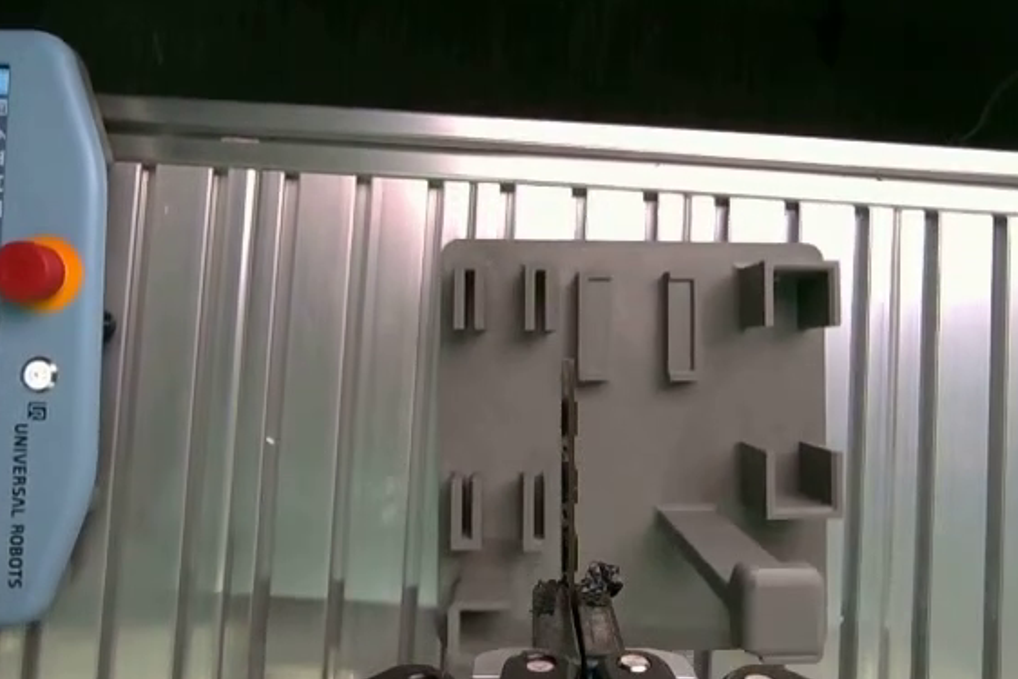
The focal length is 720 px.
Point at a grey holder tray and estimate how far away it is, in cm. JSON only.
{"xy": [710, 478], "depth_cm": 38.1}
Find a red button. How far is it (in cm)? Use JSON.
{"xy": [26, 270], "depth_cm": 32.8}
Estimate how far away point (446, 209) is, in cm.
39.2
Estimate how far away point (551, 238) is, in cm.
39.2
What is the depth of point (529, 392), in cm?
38.3
